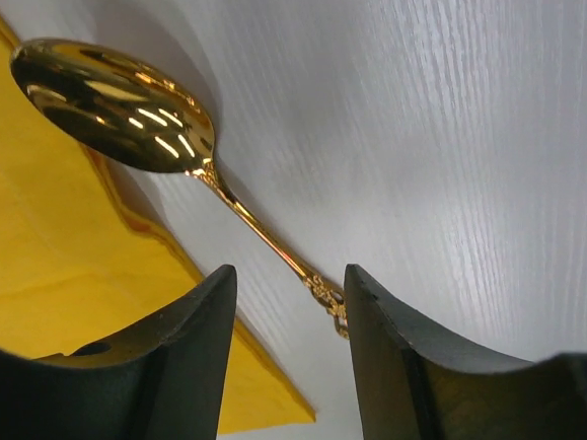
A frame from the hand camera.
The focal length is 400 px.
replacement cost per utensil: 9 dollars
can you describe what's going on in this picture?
a shiny gold spoon lies diagonally on a plain grey surface, with a folded yellow cloth off to the left. two black gripper fingers reach in from the bottom, near the end of the spoon's handle.
Work out how far point (536, 204) is from the camera's viewpoint.
0.163 m
Point (128, 349) vs point (300, 200): is the first one nearer the camera? (Y/N)
Y
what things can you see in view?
a gold spoon, a yellow cloth, a grey surface and two black gripper fingers.
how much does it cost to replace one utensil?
9 dollars
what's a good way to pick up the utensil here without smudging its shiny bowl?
grip it by the handle
How far does the camera sit from the gold spoon @ (117, 103)?
0.118 m
